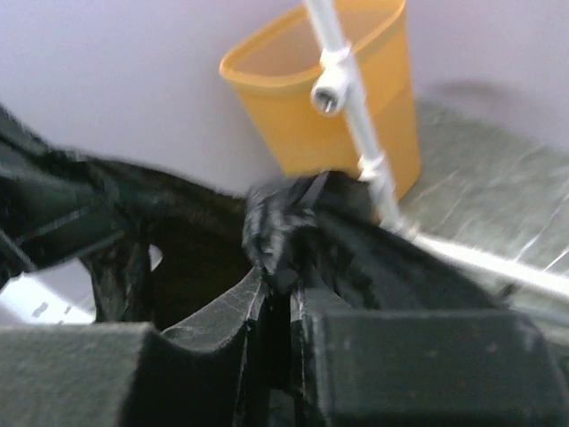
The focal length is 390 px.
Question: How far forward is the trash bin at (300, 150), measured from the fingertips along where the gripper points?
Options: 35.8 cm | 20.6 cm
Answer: 35.8 cm

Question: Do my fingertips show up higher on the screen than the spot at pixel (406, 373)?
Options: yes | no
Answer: yes

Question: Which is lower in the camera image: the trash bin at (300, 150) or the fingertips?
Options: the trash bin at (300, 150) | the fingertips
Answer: the fingertips

